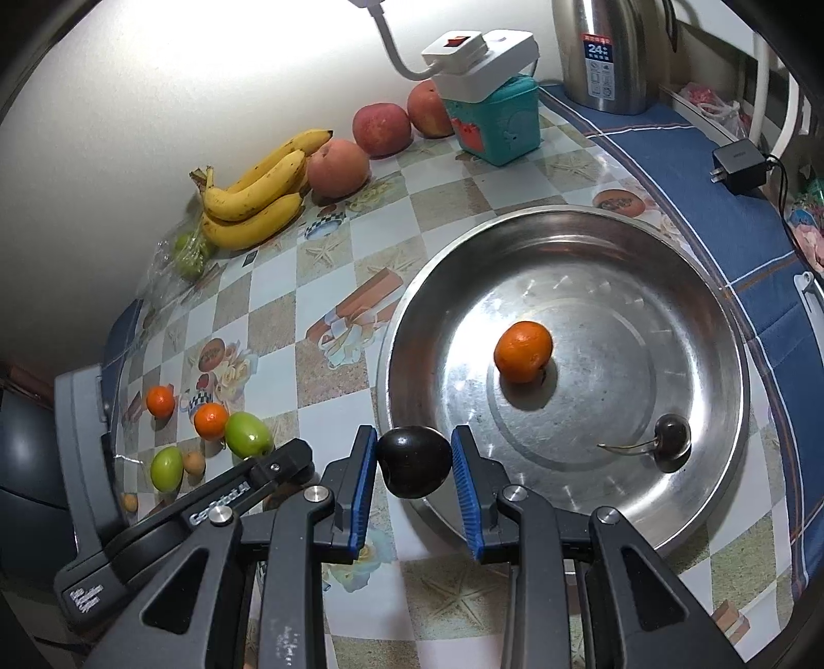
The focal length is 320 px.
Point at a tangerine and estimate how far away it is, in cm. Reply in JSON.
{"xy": [524, 351], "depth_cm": 16.1}
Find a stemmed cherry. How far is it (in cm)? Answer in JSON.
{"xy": [670, 437], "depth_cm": 12.8}
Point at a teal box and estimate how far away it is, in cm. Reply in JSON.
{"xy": [494, 121], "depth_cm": 21.7}
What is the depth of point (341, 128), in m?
0.359
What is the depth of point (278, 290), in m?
0.301
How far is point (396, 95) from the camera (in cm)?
32.7
